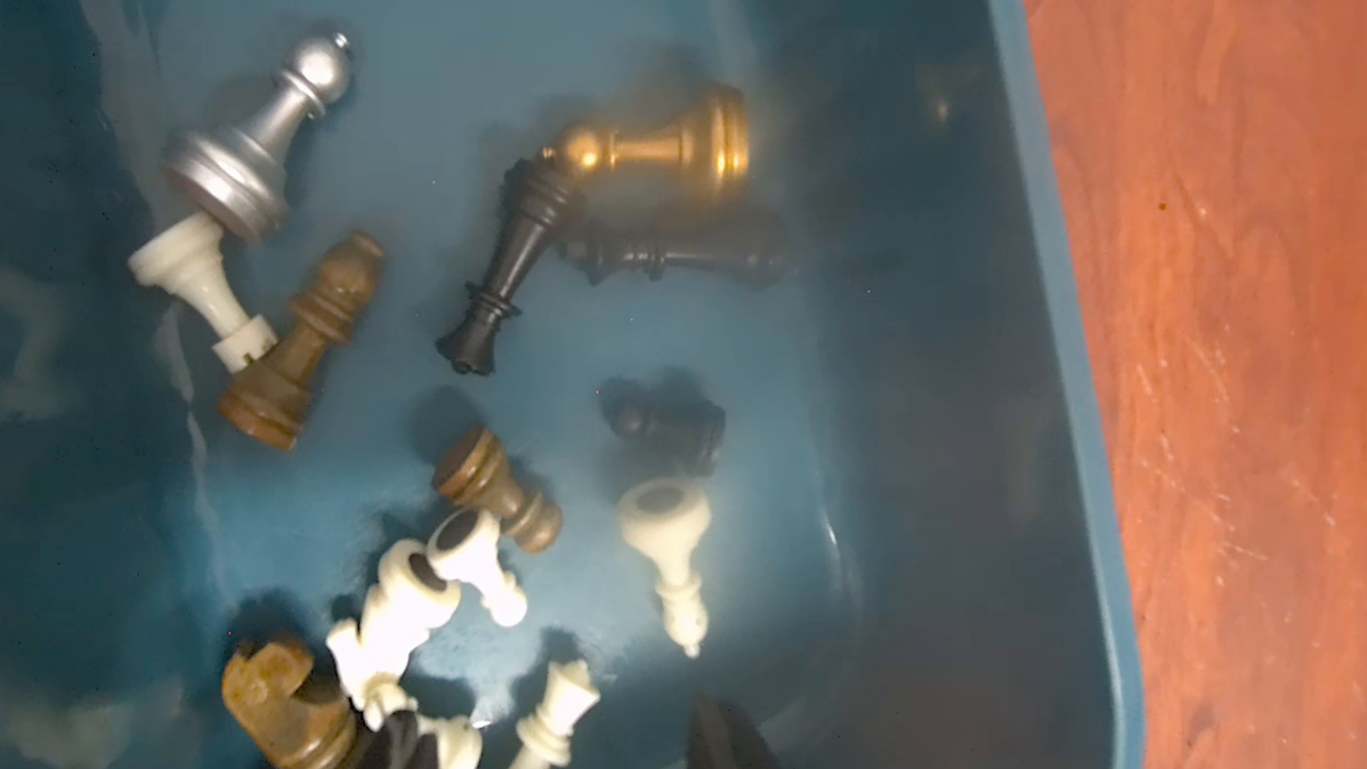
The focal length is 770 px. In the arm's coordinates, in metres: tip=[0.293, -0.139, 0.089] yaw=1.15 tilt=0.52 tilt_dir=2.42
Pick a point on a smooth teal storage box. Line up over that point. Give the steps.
Smooth teal storage box: pixel (1022, 88)
Spot straight below the gripper: (520, 550)
Gap right in the image ≈ 0.072 m
Gap up in the image ≈ 0.079 m
Image right, in the arm's axes = (cos(yaw), sin(yaw)) = (cos(1.15), sin(1.15)) = (0.408, 0.913)
Image up, in the arm's axes = (-sin(yaw), cos(yaw)) = (-0.913, 0.408)
Move = gap right × image right + gap up × image up = 0.072 × (0.408, 0.913) + 0.079 × (-0.913, 0.408) = (-0.043, 0.098) m
New position = tip + move = (0.293, -0.139) + (-0.043, 0.098) = (0.250, -0.041) m
Distance to move = √((-0.043)² + 0.098²) = 0.107 m
Lined up to begin with (within 0.02 m)? 0.107 ≥ 0.02, so no
